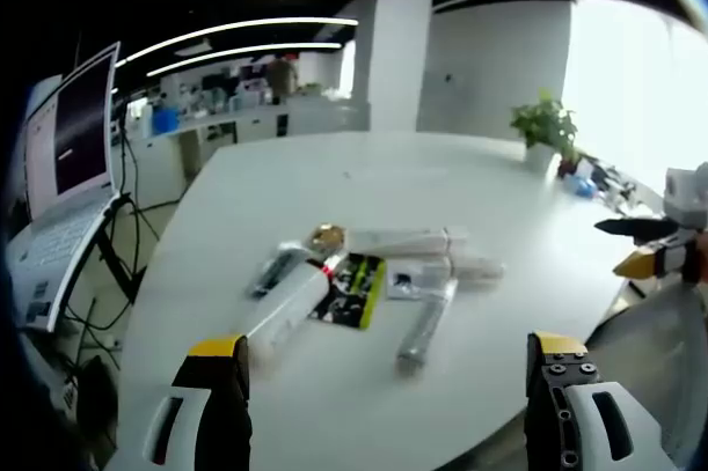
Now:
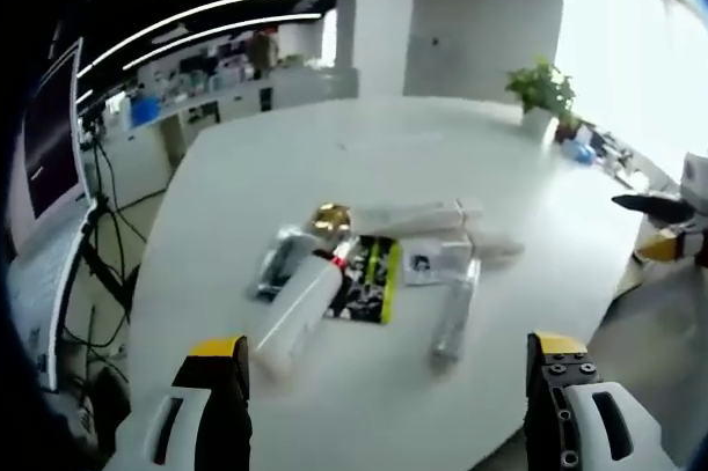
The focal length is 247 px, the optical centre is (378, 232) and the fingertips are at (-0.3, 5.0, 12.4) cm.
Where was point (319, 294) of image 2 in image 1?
[305, 297]
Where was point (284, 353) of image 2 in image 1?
[266, 343]
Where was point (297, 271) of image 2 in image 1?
[287, 276]
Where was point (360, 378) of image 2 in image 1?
[334, 374]
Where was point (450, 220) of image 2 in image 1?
[435, 245]
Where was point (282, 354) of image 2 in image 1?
[264, 344]
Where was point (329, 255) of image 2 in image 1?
[320, 264]
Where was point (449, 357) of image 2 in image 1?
[417, 361]
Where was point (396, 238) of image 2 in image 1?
[383, 258]
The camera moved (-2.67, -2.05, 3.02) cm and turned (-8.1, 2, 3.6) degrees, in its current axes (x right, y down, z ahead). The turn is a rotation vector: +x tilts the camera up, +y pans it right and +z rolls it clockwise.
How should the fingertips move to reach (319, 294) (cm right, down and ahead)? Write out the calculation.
Match in image 1: (305, 297)
Lens distortion: small
With the camera's turn undone = (305, 297) rotated by (8.1, -2, -3.6) degrees = (301, 266)
Shift in y = 266 - 294 = -28 px
Pixels from centre = 266 - 232 = 34 px
Depth = (focal length * move down - pixels from centre * move ahead) / shift = (247 * (-2.05) - 34 * 3.02) / (-28) = (-506.35 - 102.68) / (-28) = -609.03 / (-28) = 21.8 cm
Right of the camera ~ -5.5 cm
Down from the camera ~ 5.7 cm
Offset = (right, down, depth) - fingertips = (-5.5, 5.7, 21.8) - (-0.3, 5.0, 12.4) = (-5.2, 0.7, 9.4) cm
Would the fingertips close on that exact spot? no
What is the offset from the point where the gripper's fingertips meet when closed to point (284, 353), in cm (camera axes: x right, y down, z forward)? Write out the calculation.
Match in image 1: (266, 343)
Lens distortion: large, but it has little effect on this depth
With the camera's turn undone = (266, 343) rotated by (8.1, -2, -3.6) degrees = (268, 311)
Shift in y = 311 - 353 = -42 px
Pixels from centre = 311 - 232 = 79 px
Depth = (focal length * move down - pixels from centre * move ahead) / shift = (247 * (-2.05) - 79 * 3.02) / (-42) = (-506.35 - 238.58) / (-42) = -744.93 / (-42) = 17.7 cm
Right of the camera ~ -7.9 cm
Down from the camera ~ 10.1 cm
Offset = (right, down, depth) - fingertips = (-7.9, 10.1, 17.7) - (-0.3, 5.0, 12.4) = (-7.6, 5.1, 5.3) cm
Would the fingertips close on that exact spot? no
